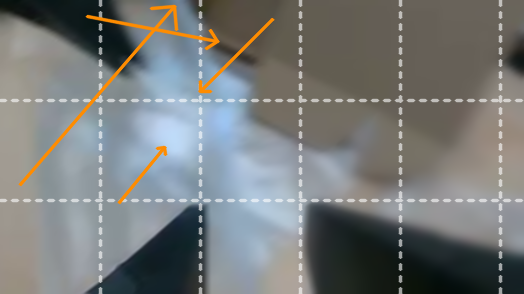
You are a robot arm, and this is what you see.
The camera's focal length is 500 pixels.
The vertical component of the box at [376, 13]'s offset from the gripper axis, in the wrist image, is two centimetres up.
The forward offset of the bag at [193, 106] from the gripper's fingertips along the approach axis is twenty-six centimetres.
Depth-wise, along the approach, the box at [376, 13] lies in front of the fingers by twenty-four centimetres.
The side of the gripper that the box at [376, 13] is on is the right.
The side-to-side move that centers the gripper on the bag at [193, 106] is two centimetres left.
